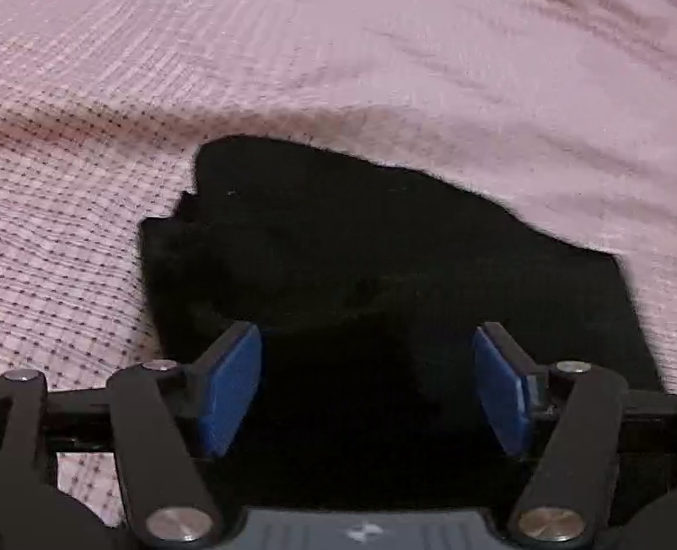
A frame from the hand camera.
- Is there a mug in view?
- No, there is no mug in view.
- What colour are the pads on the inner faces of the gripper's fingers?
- The pads are blue.
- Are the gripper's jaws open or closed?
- Open
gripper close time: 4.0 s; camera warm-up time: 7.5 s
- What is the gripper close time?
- 4.0 s
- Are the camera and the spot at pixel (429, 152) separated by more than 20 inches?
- no
